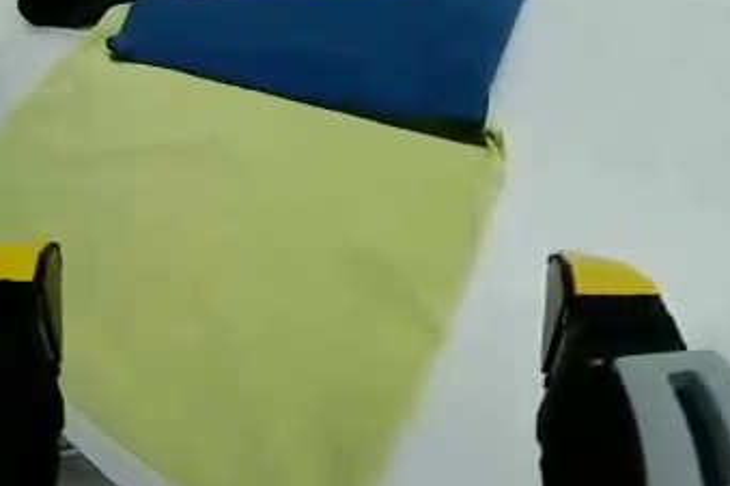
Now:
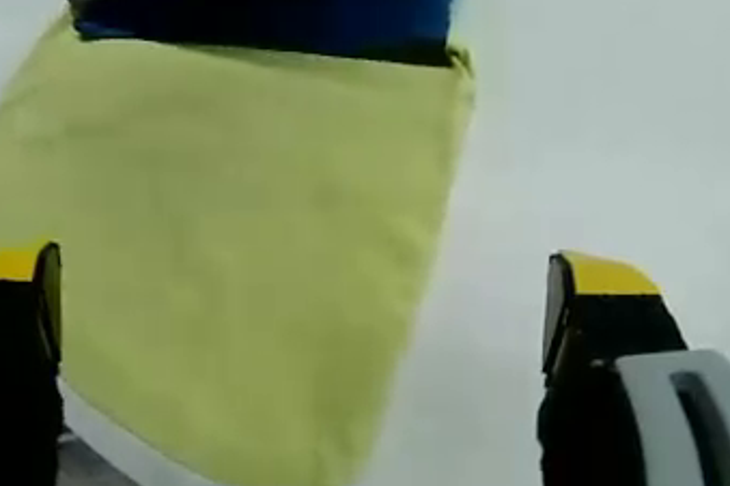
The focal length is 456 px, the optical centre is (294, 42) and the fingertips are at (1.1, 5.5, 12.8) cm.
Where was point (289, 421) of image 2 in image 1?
[291, 464]
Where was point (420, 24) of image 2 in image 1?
[459, 100]
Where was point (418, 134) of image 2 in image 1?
[445, 208]
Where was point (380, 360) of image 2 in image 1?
[385, 420]
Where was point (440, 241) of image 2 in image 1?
[456, 318]
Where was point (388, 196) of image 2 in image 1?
[409, 265]
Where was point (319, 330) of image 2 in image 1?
[330, 386]
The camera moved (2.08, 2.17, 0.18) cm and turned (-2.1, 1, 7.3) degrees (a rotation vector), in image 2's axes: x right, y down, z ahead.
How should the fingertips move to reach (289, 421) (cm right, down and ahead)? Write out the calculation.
Match in image 1: (291, 464)
Lens distortion: too large to triangulate
Depth by eye ≈ 13.6 cm
Right of the camera ≈ -0.2 cm
Down from the camera ≈ 15.3 cm
Offset = (right, down, depth) - fingertips = (-0.2, 15.3, 13.6) - (1.1, 5.5, 12.8) = (-1.3, 9.8, 0.8) cm
Would closing now pinch that exact spot? no
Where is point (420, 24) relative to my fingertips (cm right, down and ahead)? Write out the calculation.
Match in image 1: (459, 100)
Lens distortion: small
Without the rotation = (459, 100) rotated by (2.1, -1, -7.3) degrees = (454, 62)
Shift in y = 62 - 24 = 38 px
Pixels from centre = 62 - 42 = 20 px
Depth = (focal length × move down - pixels from centre × move ahead) / shift = (456 × 2.17 - 20 × 0.18) / 38 = (989.52 - 3.6) / 38 = 985.92 / 38 = 25.9 cm
Right of the camera ≈ 7.4 cm
Down from the camera ≈ -1.0 cm
Offset = (right, down, depth) - fingertips = (7.4, -1.0, 25.9) - (1.1, 5.5, 12.8) = (6.3, -6.5, 13.1) cm
Would closing now pinch that exact spot? no
